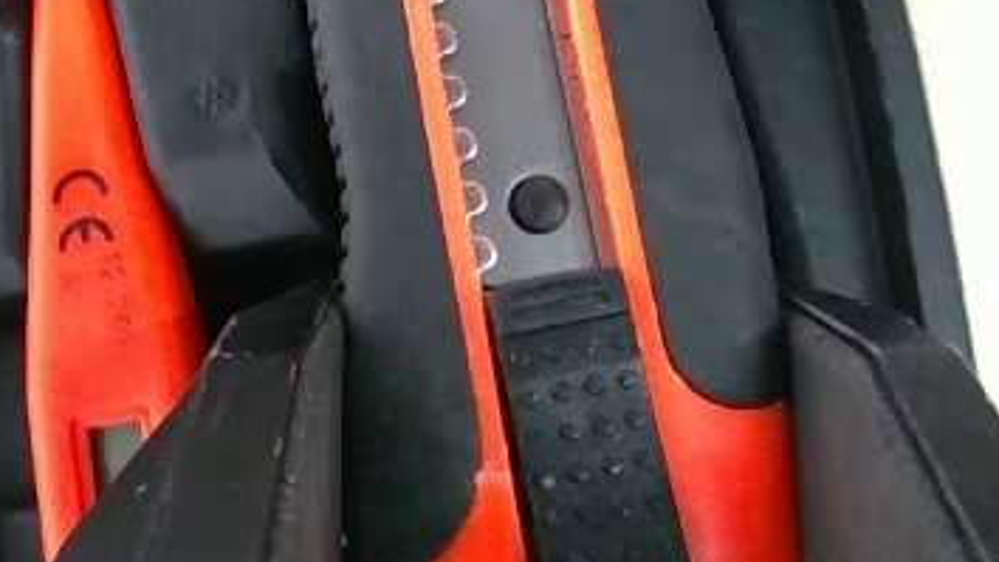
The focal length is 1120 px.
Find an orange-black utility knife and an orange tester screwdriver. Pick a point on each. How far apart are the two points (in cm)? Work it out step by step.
Orange-black utility knife: pixel (568, 427), depth ≈ 9.1 cm
Orange tester screwdriver: pixel (117, 343), depth ≈ 10.5 cm
Difference across the image ≈ 4.1 cm
Depth difference = 10.5 - 9.1 = 1.4 cm
Total distance = sqrt(difference across the image^2 + depth difference^2) = sqrt(4.1^2 + 1.4^2) = 4.3 cm
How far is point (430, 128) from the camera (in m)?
0.100
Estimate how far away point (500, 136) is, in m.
0.102
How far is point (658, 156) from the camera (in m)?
0.098
